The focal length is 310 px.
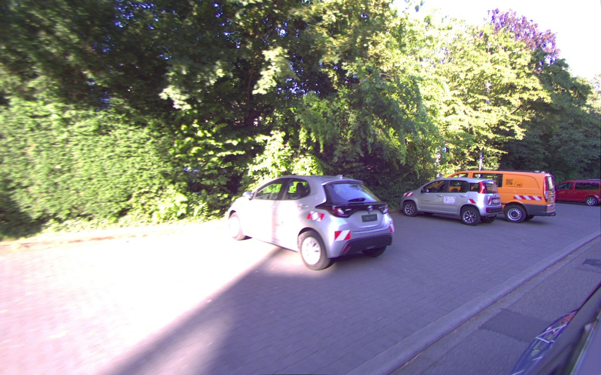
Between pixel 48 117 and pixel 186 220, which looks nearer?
pixel 48 117

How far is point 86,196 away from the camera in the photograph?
675 cm

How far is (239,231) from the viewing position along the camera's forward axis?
6.81 meters

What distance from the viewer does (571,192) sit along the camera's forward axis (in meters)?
23.3

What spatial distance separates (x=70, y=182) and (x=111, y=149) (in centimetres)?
104

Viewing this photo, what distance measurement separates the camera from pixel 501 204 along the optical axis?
10441 millimetres

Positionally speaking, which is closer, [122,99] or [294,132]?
[122,99]

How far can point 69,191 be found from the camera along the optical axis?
6.55 m

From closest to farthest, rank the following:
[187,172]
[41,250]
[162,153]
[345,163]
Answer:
1. [41,250]
2. [162,153]
3. [187,172]
4. [345,163]

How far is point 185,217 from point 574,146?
3053 centimetres

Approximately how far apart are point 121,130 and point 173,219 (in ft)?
7.90

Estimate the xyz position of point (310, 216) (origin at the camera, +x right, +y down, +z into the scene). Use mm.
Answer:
(231, 514, 5141)

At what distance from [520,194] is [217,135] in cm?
1121

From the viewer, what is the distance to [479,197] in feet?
34.3

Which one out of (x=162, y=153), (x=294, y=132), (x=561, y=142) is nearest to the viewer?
(x=162, y=153)

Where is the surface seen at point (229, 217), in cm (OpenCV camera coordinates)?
(-156, 75, 722)

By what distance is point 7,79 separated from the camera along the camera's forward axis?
599 centimetres

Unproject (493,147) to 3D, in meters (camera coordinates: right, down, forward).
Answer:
(13.60, -2.42, 21.44)

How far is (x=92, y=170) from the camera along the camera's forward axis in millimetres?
6773

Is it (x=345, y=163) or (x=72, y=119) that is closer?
(x=72, y=119)

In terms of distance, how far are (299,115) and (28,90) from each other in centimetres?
552

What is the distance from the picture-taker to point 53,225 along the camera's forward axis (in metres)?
6.55

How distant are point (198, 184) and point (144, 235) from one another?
10.5 ft
